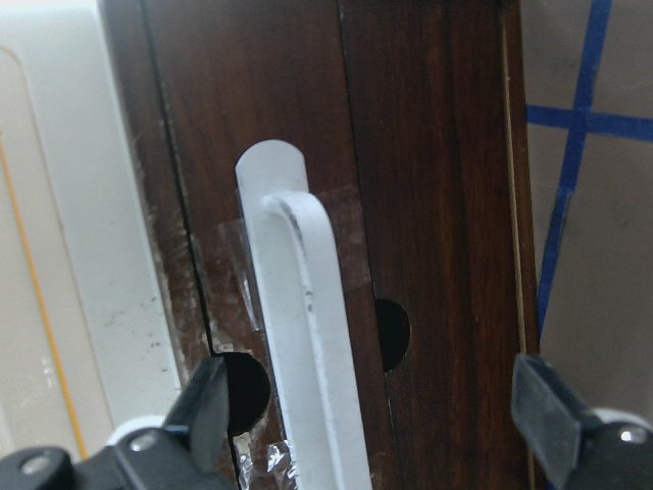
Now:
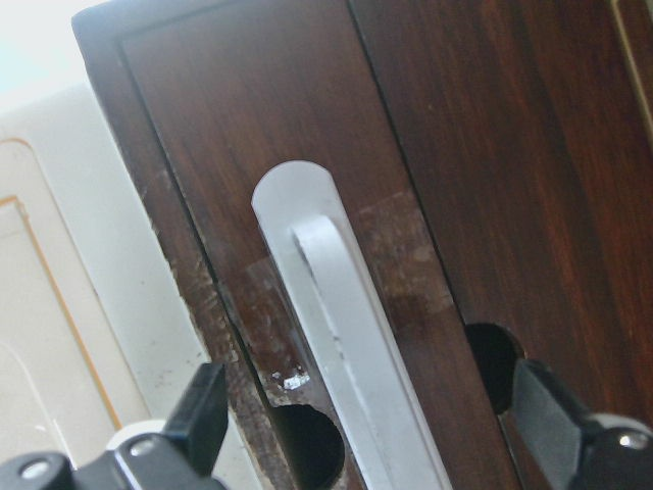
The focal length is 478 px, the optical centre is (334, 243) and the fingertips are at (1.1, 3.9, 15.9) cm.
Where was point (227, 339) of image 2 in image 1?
[188, 287]
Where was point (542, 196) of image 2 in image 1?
[441, 209]
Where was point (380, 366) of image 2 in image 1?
[336, 319]
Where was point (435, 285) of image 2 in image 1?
[360, 264]
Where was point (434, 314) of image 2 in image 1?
[356, 288]
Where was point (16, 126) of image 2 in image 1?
[9, 34]
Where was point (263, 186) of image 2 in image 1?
[249, 156]
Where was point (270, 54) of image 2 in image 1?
[273, 43]
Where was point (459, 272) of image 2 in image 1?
[378, 257]
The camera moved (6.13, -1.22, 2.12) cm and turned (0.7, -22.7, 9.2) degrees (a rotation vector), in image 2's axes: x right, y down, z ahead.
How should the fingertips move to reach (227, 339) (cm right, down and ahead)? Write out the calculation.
Match in image 1: (188, 287)
Lens distortion: small
Without the rotation = (188, 287) rotated by (-0.7, 22.7, -9.2) degrees = (390, 298)
Parallax in x = 390 - 227 = 163 px
Pixels from centre = 390 - 334 = 56 px
Depth = (focal length * move right - pixels from centre * move ahead) / parallax = (478 * 6.13 - 56 * 2.12) / 163 = (2930.14 - 118.72) / 163 = 2811.42 / 163 = 17.2 cm
Right of the camera = (x - centre x) * depth / focal length = (227 - 334) * 17.2 / 478 = -3.9 cm
Down from the camera = (y - centre y) * depth / focal length = (339 - 243) * 17.2 / 478 = 3.5 cm
Offset = (right, down, depth) - fingertips = (-3.9, 3.5, 17.2) - (1.1, 3.9, 15.9) = (-5.0, -0.4, 1.3) cm
Between the fingers? no
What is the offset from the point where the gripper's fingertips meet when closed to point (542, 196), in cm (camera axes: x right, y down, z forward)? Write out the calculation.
Match in image 1: (441, 209)
Lens distortion: small
Without the rotation = (441, 209) rotated by (-0.7, 22.7, -9.2) degrees = (663, 172)
Parallax in x = 663 - 542 = 121 px
Pixels from centre = 663 - 334 = 329 px
Depth = (focal length * move right - pixels from centre * move ahead) / parallax = (478 * 6.13 - 329 * 2.12) / 121 = (2930.14 - 697.48) / 121 = 2232.66 / 121 = 18.5 cm
Right of the camera = (x - centre x) * depth / focal length = (542 - 334) * 18.5 / 478 = 8.1 cm
Down from the camera = (y - centre y) * depth / focal length = (196 - 243) * 18.5 / 478 = -1.8 cm
Offset = (right, down, depth) - fingertips = (8.1, -1.8, 18.5) - (1.1, 3.9, 15.9) = (7.0, -5.7, 2.6) cm
Between the fingers? no
